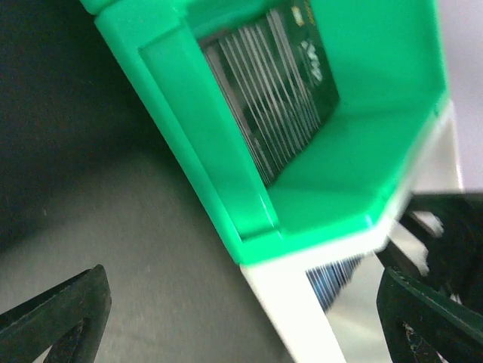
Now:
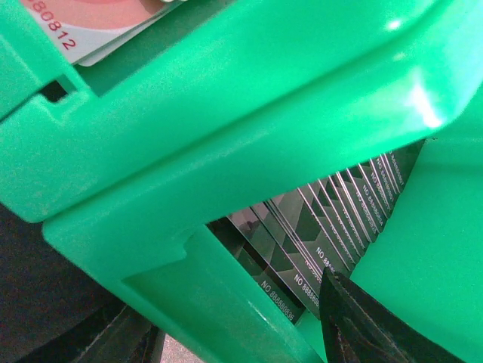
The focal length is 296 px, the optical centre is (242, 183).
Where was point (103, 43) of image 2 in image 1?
out of view
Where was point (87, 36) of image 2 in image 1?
out of view
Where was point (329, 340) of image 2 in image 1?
on the gripper
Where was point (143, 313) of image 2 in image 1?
on the gripper
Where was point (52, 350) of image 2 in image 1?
on the gripper
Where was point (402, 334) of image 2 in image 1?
on the gripper
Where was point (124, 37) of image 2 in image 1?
out of view
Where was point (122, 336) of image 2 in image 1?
on the gripper
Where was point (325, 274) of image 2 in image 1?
on the gripper
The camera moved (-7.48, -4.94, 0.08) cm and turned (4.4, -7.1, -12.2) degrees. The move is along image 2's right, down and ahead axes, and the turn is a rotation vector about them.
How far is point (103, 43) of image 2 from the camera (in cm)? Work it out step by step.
Same point in image 1: out of view, so can't triangulate
Depth ≈ 8.0 cm
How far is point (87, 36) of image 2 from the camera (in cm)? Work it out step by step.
Same point in image 1: out of view, so can't triangulate
Depth ≈ 7.8 cm
